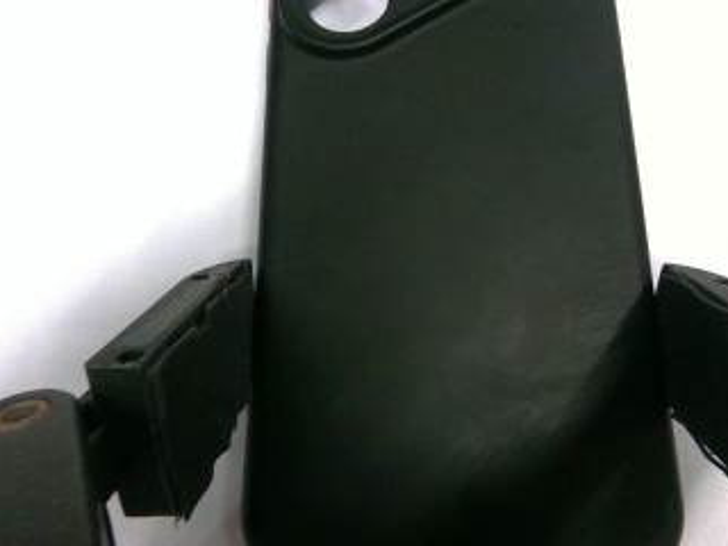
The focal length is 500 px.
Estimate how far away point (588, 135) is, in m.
0.089
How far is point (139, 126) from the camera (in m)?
0.128
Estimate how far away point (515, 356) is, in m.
0.082
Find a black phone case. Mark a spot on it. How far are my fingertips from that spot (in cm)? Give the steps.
Where the fingertips would meet: pixel (449, 306), depth ~ 11.4 cm
Black phone case: pixel (458, 422), depth ~ 8.1 cm
Ahead = object depth - fingertip depth = 8.1 - 11.4 = -3.3 cm
Right of the fingertips ~ -0.1 cm
Down from the fingertips ~ 1.7 cm
Distance = sqrt(ahead**2 + right**2 + down**2) = sqrt((-3.3)**2 + (-0.1)**2 + 1.7**2) = 3.7 cm
